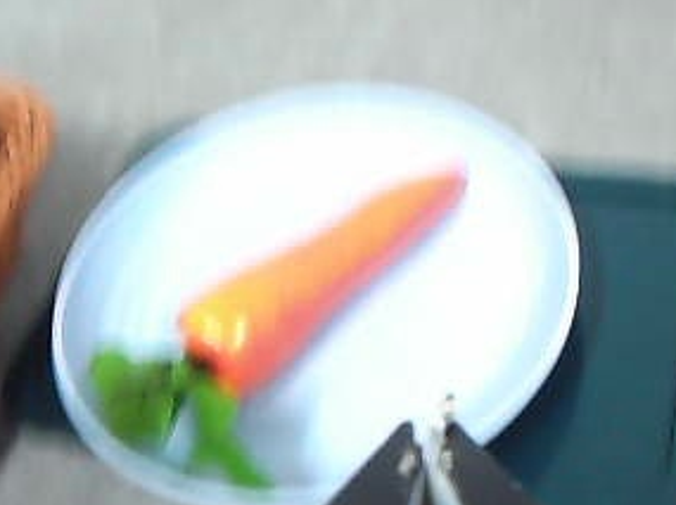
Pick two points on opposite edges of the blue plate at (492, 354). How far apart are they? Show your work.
Actual size: about 20.3 cm
Opposite edges: (60, 395), (563, 190)
Size in pixels = sqrt((563 - 60)^2 + (395 - 190)^2) = 543 px
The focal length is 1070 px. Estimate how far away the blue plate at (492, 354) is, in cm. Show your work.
Depth = focal length * actual size / size in pixels = 1070 * 20.3 / 543 = 40.0 cm
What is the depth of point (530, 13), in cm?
56.0
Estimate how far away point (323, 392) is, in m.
0.40
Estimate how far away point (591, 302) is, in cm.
42.4
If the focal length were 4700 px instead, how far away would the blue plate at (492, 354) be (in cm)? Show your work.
Depth = focal length * actual size / size in pixels = 4700 * 20.3 / 543 = 175.7 cm
